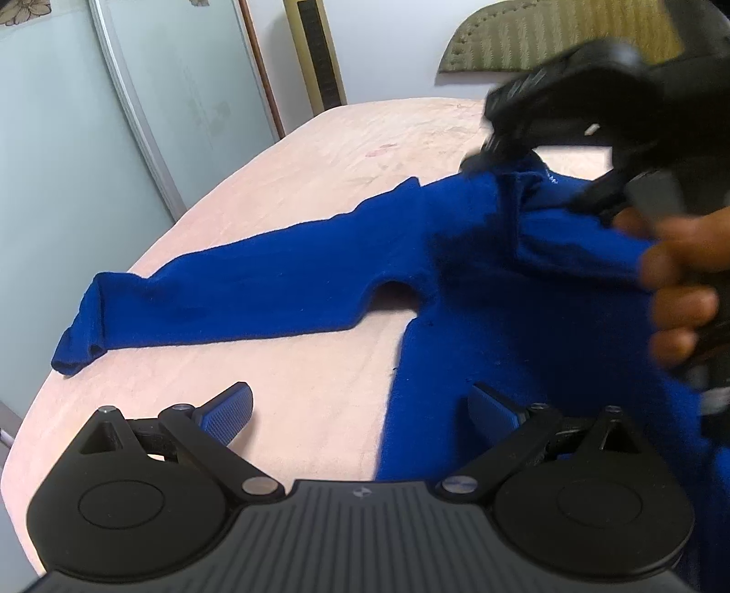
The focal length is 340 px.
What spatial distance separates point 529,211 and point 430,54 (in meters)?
1.246

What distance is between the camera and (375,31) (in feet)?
3.407

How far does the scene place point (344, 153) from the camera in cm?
43.1

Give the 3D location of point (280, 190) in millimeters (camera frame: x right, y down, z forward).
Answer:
(-93, -133, 379)

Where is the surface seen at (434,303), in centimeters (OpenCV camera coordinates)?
(4.4, -0.1, 20.1)

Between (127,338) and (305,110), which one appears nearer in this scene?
(127,338)

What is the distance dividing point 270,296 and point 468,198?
19.0 centimetres

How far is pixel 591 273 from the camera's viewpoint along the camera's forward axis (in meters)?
0.187

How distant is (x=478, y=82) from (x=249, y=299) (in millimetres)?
1385

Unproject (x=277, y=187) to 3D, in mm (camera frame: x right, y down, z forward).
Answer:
(-100, -141, 390)

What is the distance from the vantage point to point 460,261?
8.77 inches

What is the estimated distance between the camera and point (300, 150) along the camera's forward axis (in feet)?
1.571

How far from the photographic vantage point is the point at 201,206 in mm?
404

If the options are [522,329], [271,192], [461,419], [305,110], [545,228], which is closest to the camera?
[461,419]

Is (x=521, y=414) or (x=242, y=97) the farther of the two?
(x=242, y=97)

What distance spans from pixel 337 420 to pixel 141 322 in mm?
190

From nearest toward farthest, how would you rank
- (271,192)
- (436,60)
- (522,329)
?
1. (522,329)
2. (271,192)
3. (436,60)

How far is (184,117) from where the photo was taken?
80.3cm

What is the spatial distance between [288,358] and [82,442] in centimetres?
14.3

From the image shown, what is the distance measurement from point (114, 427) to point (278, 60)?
5.114 ft

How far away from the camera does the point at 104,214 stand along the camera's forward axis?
602 mm

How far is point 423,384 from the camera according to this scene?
0.553ft

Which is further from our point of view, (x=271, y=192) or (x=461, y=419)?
(x=271, y=192)
